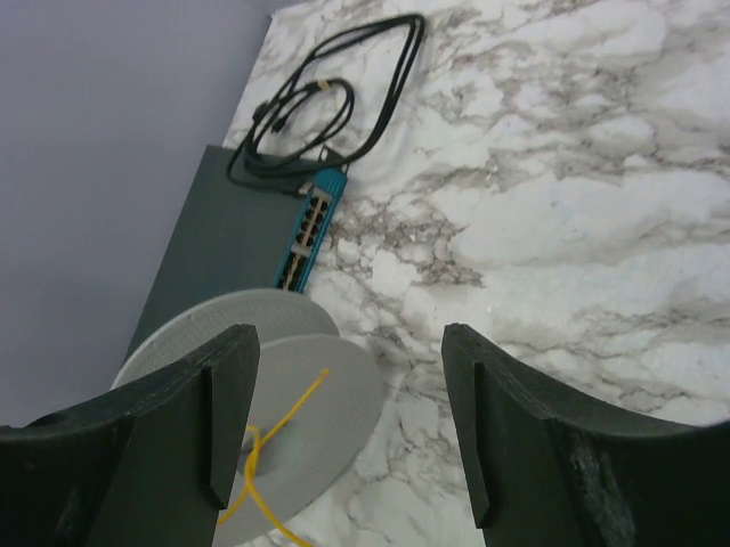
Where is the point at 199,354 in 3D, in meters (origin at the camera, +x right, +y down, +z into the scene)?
(-0.042, 0.020, 0.111)

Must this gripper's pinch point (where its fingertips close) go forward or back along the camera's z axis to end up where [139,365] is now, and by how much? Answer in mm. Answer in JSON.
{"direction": "forward", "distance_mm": 152}

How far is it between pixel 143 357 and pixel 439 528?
0.248 meters

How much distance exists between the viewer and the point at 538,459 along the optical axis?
69 millimetres

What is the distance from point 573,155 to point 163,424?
1.129 feet

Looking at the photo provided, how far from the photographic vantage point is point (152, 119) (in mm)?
706

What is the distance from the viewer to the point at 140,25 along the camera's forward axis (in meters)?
0.665

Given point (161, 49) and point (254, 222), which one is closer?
point (254, 222)

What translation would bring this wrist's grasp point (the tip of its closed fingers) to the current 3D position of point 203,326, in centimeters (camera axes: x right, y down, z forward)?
(-11.0, 1.6, 16.6)

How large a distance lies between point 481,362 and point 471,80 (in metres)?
0.388

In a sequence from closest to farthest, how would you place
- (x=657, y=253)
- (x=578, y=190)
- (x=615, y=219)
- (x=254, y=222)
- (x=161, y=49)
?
(x=657, y=253) < (x=615, y=219) < (x=578, y=190) < (x=254, y=222) < (x=161, y=49)

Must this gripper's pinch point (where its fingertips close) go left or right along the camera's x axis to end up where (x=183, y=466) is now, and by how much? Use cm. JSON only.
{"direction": "left", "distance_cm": 3.1}

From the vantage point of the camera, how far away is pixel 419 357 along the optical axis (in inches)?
15.13

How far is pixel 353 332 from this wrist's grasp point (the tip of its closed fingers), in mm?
296

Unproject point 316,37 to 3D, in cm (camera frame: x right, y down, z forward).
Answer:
(-7.4, -34.2, 63.5)

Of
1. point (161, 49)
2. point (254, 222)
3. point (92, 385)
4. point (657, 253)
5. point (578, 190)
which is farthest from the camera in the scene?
point (92, 385)

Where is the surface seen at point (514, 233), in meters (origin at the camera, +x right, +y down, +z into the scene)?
(0.117, -0.034, 0.355)

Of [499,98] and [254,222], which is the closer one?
[499,98]

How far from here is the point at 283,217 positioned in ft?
1.622

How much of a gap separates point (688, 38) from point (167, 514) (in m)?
0.401

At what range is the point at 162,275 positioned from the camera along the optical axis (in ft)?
2.173

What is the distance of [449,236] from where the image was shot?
1.297ft

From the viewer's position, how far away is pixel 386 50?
0.522 m

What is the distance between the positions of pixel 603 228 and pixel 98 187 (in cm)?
69.4

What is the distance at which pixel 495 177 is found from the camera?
0.379m

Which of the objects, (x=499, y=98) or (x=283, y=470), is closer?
(x=283, y=470)

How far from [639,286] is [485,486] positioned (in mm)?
242
